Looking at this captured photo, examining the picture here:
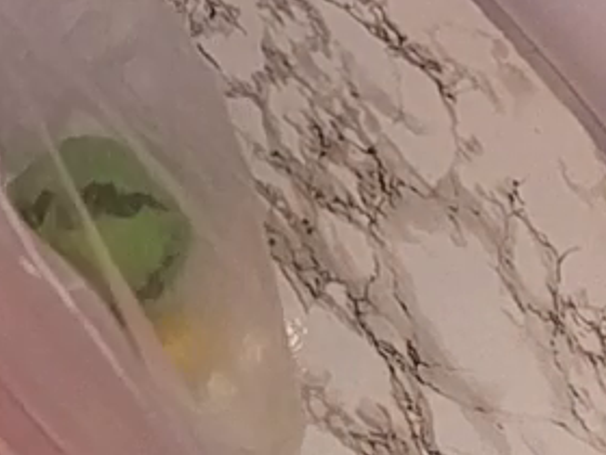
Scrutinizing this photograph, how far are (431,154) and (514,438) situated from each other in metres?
0.167

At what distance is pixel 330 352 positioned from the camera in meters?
0.380

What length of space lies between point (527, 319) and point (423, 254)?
0.238 feet

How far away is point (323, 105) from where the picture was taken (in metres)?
0.422

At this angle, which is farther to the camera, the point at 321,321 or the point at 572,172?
the point at 572,172

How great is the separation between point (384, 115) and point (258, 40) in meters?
0.085

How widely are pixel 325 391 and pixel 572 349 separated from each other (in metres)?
0.151

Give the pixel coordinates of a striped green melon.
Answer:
(102, 217)

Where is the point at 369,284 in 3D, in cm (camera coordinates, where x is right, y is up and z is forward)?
(3.5, -3.0, 39.6)

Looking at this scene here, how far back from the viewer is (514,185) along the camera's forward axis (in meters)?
0.436

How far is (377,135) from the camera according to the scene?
1.392 feet

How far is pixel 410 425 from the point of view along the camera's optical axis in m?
0.378

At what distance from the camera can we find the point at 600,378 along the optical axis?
41.2 centimetres

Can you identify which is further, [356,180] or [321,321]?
[356,180]

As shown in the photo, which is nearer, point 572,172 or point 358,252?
point 358,252

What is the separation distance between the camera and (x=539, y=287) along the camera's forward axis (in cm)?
42.0

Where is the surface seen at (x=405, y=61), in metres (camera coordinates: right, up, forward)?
(0.064, 0.100, 0.445)

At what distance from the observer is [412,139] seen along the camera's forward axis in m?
0.429
